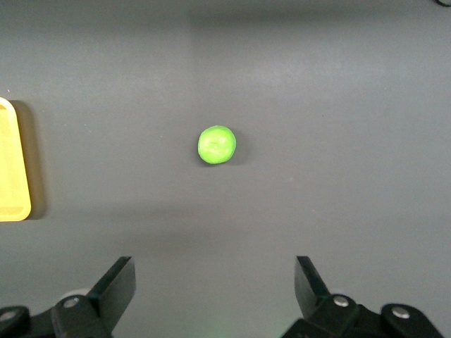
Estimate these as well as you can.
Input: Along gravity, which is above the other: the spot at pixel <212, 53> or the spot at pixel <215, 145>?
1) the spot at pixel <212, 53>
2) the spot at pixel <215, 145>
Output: 2)
